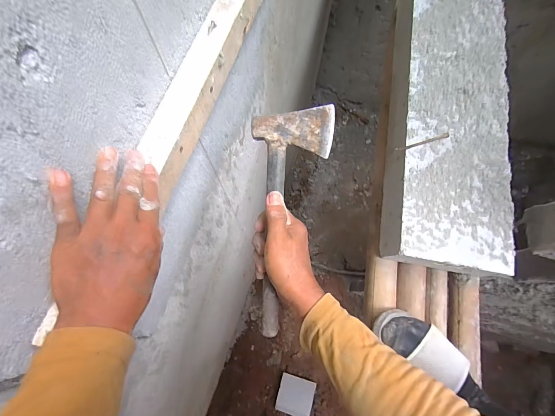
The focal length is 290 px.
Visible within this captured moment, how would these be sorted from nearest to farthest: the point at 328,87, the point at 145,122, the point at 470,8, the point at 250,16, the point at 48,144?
1. the point at 48,144
2. the point at 145,122
3. the point at 250,16
4. the point at 470,8
5. the point at 328,87

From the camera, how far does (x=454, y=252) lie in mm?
462

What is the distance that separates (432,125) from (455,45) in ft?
0.613

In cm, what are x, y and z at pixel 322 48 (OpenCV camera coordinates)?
(31.2, -110.2, 200.6)

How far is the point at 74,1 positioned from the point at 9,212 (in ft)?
0.492

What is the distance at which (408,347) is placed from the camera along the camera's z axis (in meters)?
0.440

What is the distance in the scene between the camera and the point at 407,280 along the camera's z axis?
1.716 ft

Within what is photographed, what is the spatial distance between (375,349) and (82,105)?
0.339 meters

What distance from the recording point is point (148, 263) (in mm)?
253

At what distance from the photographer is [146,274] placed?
25.0 cm

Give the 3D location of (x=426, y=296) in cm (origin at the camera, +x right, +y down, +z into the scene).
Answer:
(27.3, 16.3, 53.3)

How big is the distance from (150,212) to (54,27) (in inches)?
5.84

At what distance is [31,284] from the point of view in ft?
0.761

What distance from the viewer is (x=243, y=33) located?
417 millimetres

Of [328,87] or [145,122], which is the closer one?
[145,122]

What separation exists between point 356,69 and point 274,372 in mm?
2152

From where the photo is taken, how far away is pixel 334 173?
231.7cm

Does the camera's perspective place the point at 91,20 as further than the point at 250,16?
No

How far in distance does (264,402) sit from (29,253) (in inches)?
77.87

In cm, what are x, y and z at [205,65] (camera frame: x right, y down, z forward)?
(-8.6, -17.1, 34.9)

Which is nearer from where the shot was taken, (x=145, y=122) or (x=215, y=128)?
(x=145, y=122)

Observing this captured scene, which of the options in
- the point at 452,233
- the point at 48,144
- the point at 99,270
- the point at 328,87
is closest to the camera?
the point at 48,144

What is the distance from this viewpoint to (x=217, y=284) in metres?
0.973
